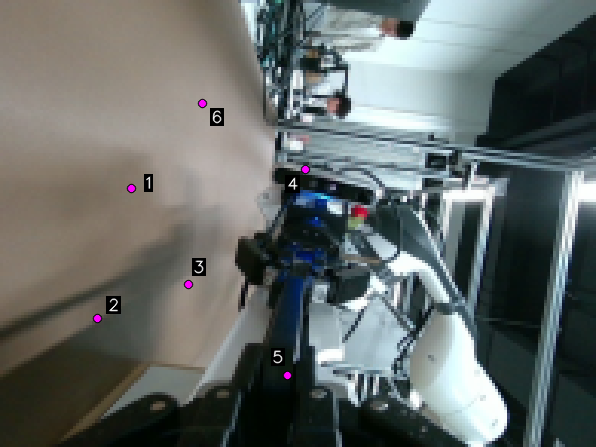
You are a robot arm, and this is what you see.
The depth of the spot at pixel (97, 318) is 29.8 centimetres.
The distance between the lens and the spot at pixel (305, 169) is 34.2 centimetres.
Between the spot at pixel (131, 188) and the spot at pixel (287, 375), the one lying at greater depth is the spot at pixel (131, 188).
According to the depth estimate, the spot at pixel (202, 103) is 48.7 centimetres from the camera.
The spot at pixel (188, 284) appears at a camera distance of 53.8 centimetres.
